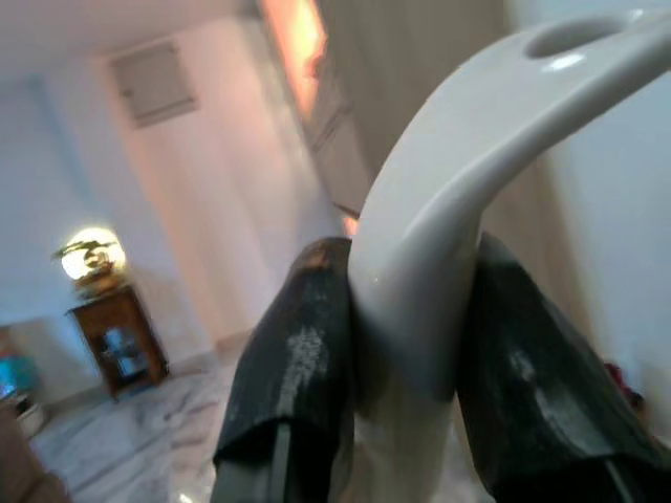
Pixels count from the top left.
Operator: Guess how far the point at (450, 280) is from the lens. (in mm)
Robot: around 63 mm
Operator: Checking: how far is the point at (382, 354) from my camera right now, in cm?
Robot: around 7.0 cm
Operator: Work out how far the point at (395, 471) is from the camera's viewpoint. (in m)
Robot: around 0.086 m
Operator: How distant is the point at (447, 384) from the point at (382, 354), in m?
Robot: around 0.014 m
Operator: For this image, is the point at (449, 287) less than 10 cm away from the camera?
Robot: yes
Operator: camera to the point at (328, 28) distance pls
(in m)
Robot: around 0.946 m
